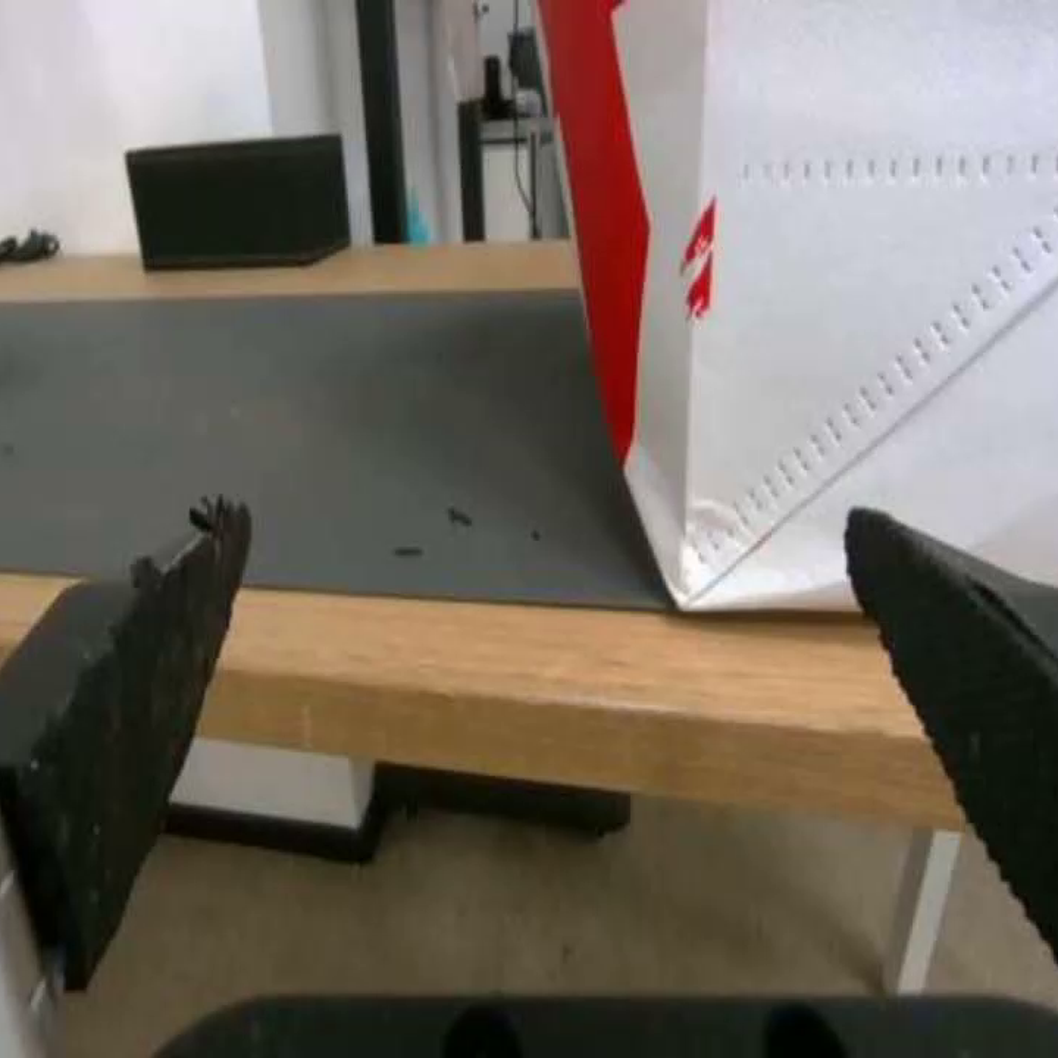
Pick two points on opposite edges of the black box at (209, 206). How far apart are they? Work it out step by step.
True size ~ 22.8 cm
Edges: (136, 212), (346, 196)
Size in the image = sqrt((346 - 136)**2 + (212 - 196)**2) = 211 px
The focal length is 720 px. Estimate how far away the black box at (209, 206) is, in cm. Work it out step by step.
Distance from the camera = focal length * true size / size in the image = 720 * 22.8 / 211 = 77.8 cm
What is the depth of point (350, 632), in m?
0.26
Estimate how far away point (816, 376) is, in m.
0.21
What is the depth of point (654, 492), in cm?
24.8
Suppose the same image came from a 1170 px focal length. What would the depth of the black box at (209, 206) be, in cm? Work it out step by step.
Distance from the camera = focal length * true size / size in the image = 1170 * 22.8 / 211 = 126.4 cm
